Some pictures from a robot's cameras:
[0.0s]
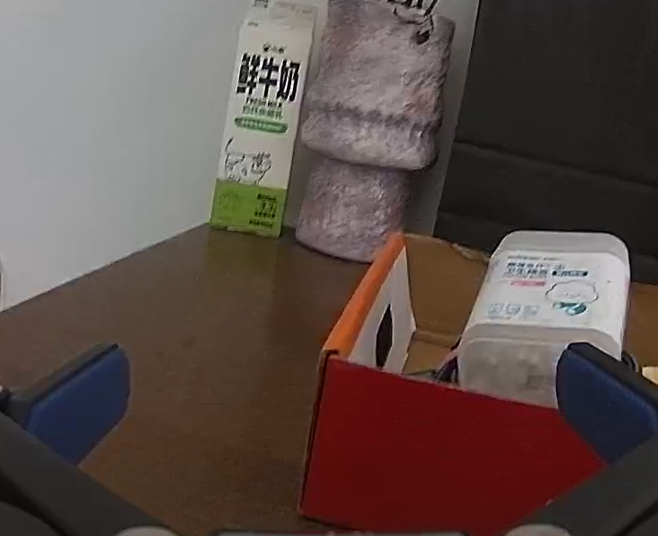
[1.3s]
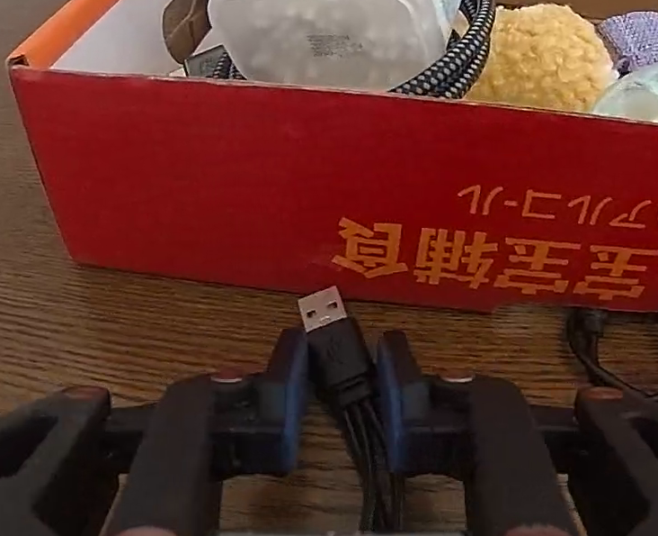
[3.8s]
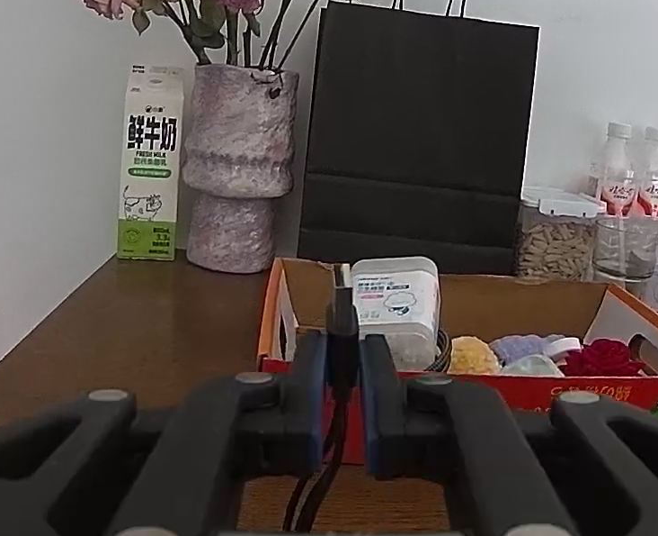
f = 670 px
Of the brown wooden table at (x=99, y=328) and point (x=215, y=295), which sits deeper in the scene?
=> point (x=215, y=295)
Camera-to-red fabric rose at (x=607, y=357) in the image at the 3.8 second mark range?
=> 44.6 cm
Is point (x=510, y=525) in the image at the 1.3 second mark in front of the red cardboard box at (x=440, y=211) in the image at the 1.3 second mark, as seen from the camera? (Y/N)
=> Y
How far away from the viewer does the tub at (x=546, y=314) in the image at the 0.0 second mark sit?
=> 24.6 cm
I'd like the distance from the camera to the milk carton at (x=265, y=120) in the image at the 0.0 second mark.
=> 63.5 cm
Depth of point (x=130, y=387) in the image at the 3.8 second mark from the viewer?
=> 48.3 cm
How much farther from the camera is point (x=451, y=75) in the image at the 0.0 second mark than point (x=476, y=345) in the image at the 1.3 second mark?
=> 46.4 cm
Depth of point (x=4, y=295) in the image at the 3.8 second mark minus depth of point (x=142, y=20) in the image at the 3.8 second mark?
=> 24.9 cm
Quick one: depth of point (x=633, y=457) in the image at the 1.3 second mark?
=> 7.6 cm
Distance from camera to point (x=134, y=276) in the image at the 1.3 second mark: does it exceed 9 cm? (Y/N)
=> Y
